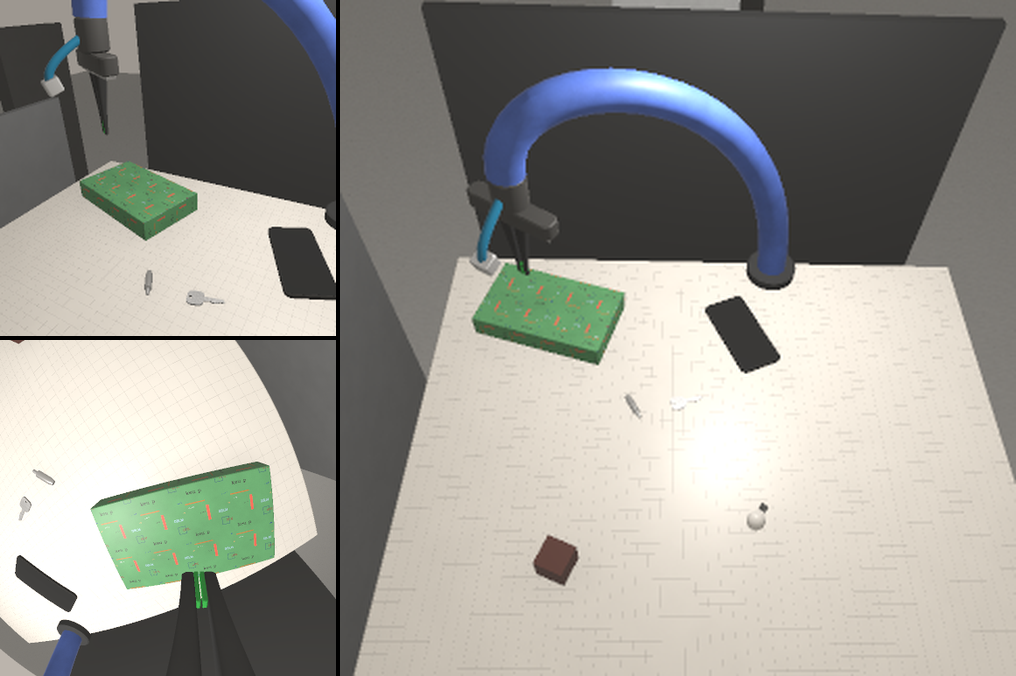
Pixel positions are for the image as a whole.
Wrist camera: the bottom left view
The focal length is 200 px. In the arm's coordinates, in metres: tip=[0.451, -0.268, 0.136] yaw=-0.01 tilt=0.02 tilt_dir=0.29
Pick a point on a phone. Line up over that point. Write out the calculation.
Phone: at (45, 584)
Going straight down, the gripper lands at: (187, 502)
Error right in the image ≈ -0.285 m
Error up in the image ≈ -0.184 m
Image right, in the arm's axes = (cos(yaw), sin(yaw)) = (cos(-0.01), sin(-0.01)) = (1.000, -0.010)
Image up, in the arm's axes = (-sin(yaw), cos(yaw)) = (0.010, 1.000)
Move = error right * image right + error up * image up = -0.285 * (1.000, -0.010) + (-0.184) * (0.010, 1.000) = (-0.287, -0.181) m
New position = tip + move = (0.451, -0.268) + (-0.287, -0.181) = (0.164, -0.449) m
Distance to move = sqrt((-0.287)^2 + (-0.181)^2) = 0.339 m
Lined up before moving (within 0.02 m)? 0.339 >= 0.02, so no
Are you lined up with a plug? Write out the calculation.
Plug: at (44, 477)
Going straight down, the gripper lands at: (187, 502)
Error right in the image ≈ -0.209 m
Error up in the image ≈ 0.032 m
Image right, in the arm's axes = (cos(yaw), sin(yaw)) = (cos(-0.01), sin(-0.01)) = (1.000, -0.010)
Image up, in the arm's axes = (-sin(yaw), cos(yaw)) = (0.010, 1.000)
Move = error right * image right + error up * image up = -0.209 * (1.000, -0.010) + 0.032 * (0.010, 1.000) = (-0.209, 0.034) m
New position = tip + move = (0.451, -0.268) + (-0.209, 0.034) = (0.242, -0.234) m
Distance to move = sqrt((-0.209)^2 + 0.034^2) = 0.212 m
Lined up (within 0.02 m)? 0.212 >= 0.02, so no
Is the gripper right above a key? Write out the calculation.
Key: at (24, 506)
Going straight down, the gripper lands at: (187, 502)
Error right in the image ≈ -0.273 m
Error up in the image ≈ -0.017 m
Image right, in the arm's axes = (cos(yaw), sin(yaw)) = (cos(-0.01), sin(-0.01)) = (1.000, -0.010)
Image up, in the arm's axes = (-sin(yaw), cos(yaw)) = (0.010, 1.000)
Move = error right * image right + error up * image up = -0.273 * (1.000, -0.010) + (-0.017) * (0.010, 1.000) = (-0.273, -0.014) m
New position = tip + move = (0.451, -0.268) + (-0.273, -0.014) = (0.178, -0.282) m
Distance to move = sqrt((-0.273)^2 + (-0.014)^2) = 0.273 m
Lined up (within 0.02 m)? 0.273 >= 0.02, so no
